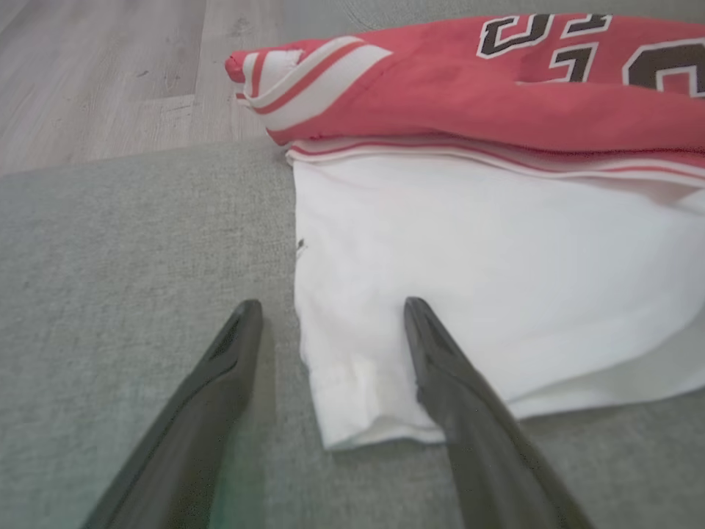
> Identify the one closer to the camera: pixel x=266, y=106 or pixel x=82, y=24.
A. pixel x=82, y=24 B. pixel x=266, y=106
B
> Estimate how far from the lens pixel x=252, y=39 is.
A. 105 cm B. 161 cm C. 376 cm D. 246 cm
A
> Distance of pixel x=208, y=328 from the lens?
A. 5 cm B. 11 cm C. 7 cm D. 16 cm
B
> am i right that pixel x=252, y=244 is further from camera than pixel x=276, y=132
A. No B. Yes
A
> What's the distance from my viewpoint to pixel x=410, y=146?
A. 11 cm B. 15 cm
B
